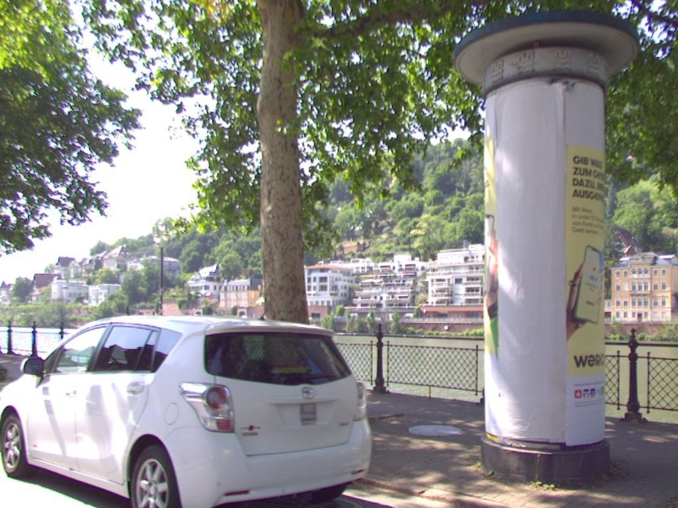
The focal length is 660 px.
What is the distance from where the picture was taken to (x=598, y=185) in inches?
246

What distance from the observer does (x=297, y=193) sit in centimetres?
982

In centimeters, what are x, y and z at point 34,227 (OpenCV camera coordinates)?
(-1553, -125, 3575)

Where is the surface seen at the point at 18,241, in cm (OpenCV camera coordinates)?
(-1855, -64, 4053)

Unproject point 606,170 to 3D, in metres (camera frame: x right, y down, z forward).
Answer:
(2.62, -0.79, 6.38)

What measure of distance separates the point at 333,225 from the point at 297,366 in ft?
31.7

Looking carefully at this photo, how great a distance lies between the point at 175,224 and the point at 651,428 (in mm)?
10184

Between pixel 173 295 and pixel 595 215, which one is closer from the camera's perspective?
pixel 173 295

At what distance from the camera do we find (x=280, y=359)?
421cm

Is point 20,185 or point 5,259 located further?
point 5,259

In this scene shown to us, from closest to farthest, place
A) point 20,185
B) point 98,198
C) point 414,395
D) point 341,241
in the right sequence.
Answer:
point 414,395 < point 341,241 < point 98,198 < point 20,185

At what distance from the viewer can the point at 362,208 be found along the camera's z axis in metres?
15.7

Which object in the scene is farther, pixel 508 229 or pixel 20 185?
pixel 20 185

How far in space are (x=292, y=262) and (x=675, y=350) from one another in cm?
545

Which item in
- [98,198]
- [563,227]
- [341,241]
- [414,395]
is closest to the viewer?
[414,395]

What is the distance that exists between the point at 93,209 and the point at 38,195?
3139mm

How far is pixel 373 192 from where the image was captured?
1546cm

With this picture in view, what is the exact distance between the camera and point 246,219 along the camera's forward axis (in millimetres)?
14003

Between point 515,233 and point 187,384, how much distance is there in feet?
11.1

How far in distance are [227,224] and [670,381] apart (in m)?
8.11

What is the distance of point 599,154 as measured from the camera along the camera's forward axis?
6.33 m

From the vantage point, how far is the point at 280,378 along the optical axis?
4121 millimetres

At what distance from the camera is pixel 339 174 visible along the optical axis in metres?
14.5
